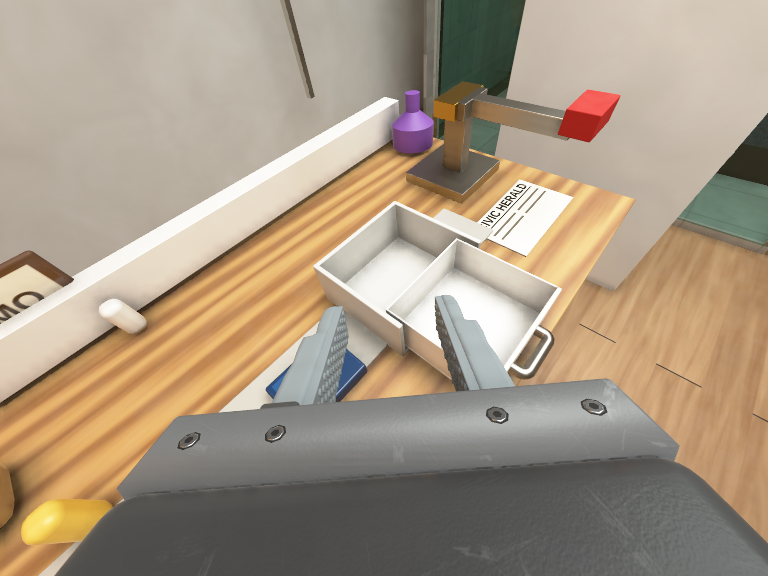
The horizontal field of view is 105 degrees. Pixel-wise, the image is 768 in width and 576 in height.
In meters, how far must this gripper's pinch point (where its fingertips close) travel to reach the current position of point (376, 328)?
0.292

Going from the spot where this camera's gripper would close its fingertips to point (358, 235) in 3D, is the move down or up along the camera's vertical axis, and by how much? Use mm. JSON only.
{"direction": "up", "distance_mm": 105}

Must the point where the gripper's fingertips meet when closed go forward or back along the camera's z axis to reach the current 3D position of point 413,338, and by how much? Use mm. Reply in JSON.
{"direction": "forward", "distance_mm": 246}

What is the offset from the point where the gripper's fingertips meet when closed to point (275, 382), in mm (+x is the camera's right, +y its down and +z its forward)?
(-159, 120, 262)

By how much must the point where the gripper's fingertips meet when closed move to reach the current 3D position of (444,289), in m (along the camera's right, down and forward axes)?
(0.099, -0.013, 0.341)

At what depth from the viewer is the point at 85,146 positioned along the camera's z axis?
1.227 meters

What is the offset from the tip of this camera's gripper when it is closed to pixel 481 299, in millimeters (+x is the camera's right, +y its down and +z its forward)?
(156, 3, 322)

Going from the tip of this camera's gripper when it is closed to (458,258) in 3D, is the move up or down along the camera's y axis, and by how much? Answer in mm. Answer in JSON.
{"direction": "up", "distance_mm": 66}

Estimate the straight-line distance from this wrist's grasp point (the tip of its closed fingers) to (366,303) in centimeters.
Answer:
25.2

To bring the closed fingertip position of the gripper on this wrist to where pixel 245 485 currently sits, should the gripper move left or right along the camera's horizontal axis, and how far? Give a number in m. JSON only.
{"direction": "left", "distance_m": 0.031}

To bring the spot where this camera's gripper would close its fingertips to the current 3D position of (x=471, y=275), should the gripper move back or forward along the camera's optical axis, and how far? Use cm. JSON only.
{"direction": "forward", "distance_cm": 34.8}

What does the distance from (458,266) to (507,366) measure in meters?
0.217

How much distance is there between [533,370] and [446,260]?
20.6 cm

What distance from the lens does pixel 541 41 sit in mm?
942

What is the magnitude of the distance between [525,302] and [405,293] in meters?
0.194

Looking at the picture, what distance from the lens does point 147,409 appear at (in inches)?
17.65

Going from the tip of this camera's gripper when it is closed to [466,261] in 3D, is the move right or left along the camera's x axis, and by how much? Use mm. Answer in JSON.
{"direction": "right", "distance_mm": 134}

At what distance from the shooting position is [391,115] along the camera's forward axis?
0.793m

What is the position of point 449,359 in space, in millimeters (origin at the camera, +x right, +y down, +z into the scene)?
(27, 29, 122)

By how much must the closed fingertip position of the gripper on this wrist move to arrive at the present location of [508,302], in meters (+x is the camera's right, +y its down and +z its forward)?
(0.196, 0.007, 0.313)
